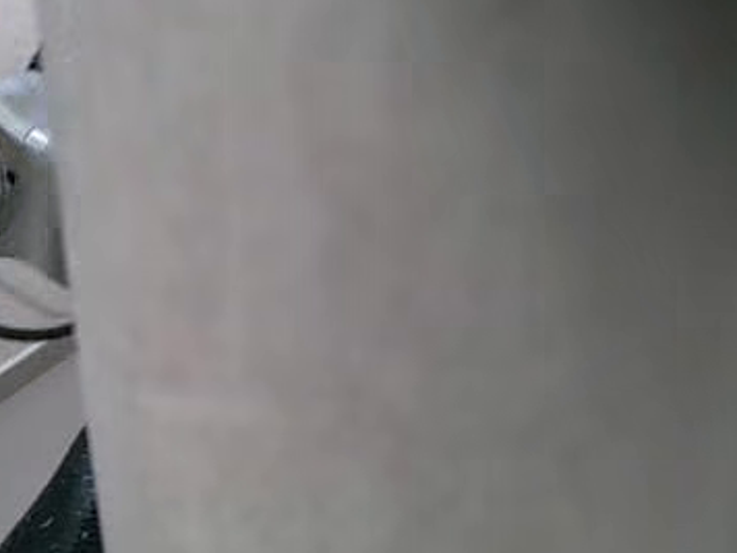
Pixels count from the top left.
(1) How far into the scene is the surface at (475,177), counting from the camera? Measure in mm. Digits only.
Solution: 48
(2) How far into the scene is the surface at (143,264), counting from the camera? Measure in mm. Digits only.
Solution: 52
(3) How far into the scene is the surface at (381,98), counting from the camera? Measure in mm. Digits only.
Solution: 46
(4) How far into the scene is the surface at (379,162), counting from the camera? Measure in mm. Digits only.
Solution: 48
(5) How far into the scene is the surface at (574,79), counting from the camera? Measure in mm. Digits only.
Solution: 46
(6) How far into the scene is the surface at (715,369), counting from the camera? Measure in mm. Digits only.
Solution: 54
